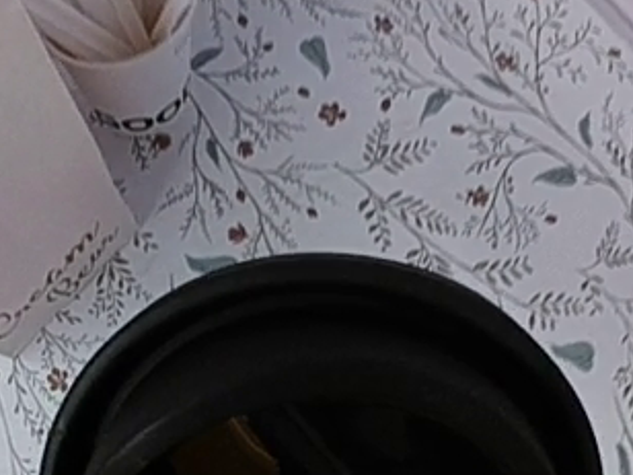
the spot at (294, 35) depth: 18.2 inches
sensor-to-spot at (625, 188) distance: 17.7 inches
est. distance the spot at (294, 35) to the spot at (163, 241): 6.6 inches
